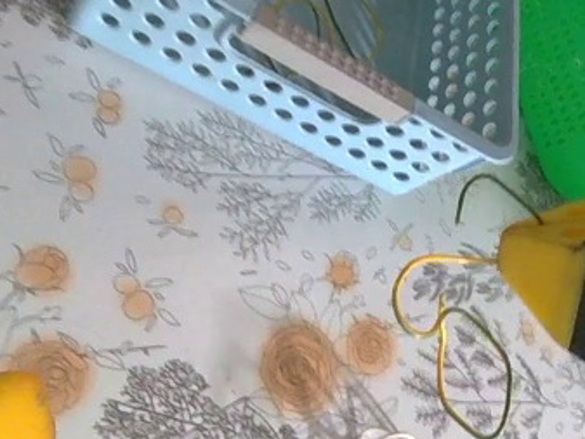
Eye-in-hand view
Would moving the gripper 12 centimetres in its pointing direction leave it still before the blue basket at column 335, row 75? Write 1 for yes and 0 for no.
1
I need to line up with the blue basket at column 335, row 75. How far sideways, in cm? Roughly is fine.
2 left
